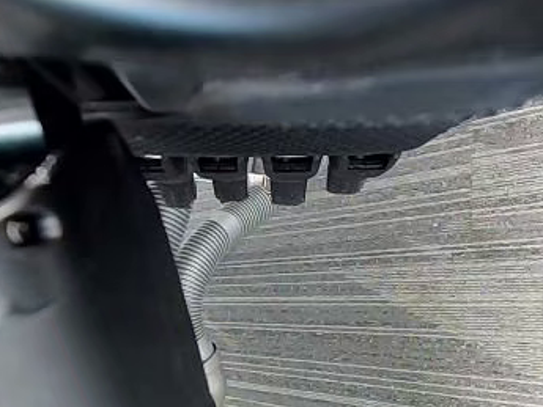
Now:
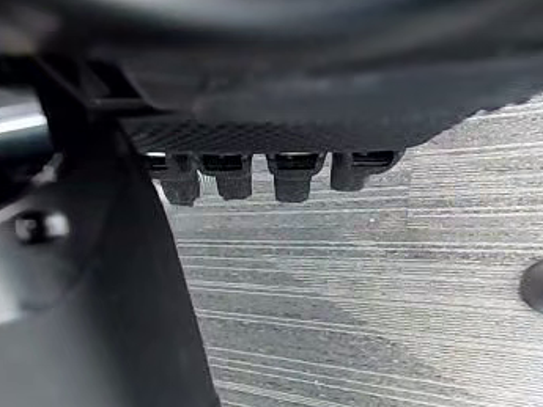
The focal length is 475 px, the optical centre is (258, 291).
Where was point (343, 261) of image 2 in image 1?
[410, 267]
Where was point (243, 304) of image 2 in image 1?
[315, 315]
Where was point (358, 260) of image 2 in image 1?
[424, 264]
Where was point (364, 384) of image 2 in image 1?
[441, 386]
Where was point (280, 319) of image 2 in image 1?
[352, 328]
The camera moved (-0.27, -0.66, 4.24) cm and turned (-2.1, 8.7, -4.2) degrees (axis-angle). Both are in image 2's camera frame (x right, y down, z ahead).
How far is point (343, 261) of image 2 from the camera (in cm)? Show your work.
Same point in image 1: (410, 267)
Lens distortion: small
Without the rotation = (410, 267) rotated by (2.1, -8.7, 4.2) degrees = (336, 259)
Shift in x = 336 − 343 = -7 px, too small to triangulate
Depth ≈ 67.8 cm
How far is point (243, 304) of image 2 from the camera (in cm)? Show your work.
Same point in image 1: (315, 315)
Lens distortion: small
Without the rotation = (315, 315) rotated by (2.1, -8.7, 4.2) degrees = (241, 299)
Shift in y = 299 − 304 = -5 px, too small to triangulate
Depth ≈ 75.9 cm
